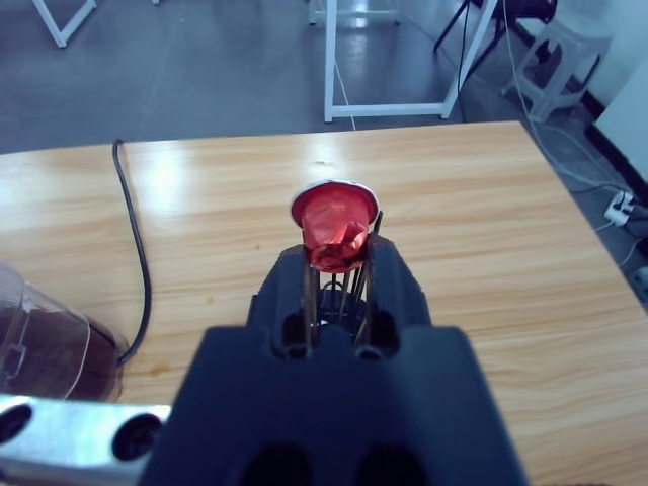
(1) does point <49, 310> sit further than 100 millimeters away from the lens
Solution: yep
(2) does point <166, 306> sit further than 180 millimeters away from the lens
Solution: yep
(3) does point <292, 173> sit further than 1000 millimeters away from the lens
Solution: nope
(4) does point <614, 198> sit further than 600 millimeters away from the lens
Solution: yep
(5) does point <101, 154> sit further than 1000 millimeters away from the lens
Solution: nope
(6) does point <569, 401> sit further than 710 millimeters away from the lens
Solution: nope
